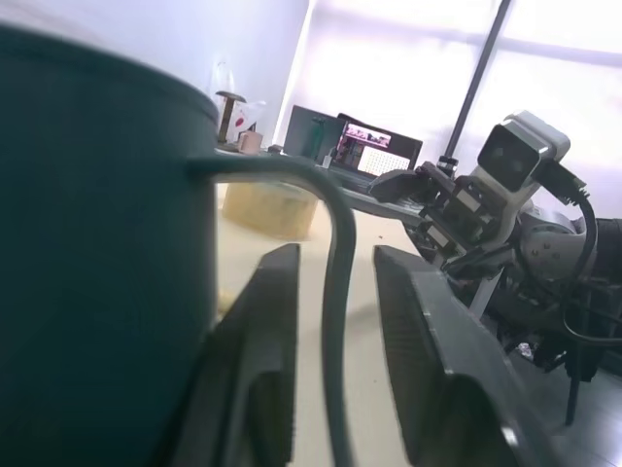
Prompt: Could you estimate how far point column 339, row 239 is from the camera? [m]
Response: 0.078m or so.

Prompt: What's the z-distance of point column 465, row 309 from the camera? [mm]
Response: Somewhere near 68mm.

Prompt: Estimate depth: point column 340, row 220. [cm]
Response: Approximately 7.6cm.

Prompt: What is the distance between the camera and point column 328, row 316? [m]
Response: Somewhere near 0.090m.

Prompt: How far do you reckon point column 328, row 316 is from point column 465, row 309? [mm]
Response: approx 32mm

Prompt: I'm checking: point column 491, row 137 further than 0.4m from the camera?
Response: No.

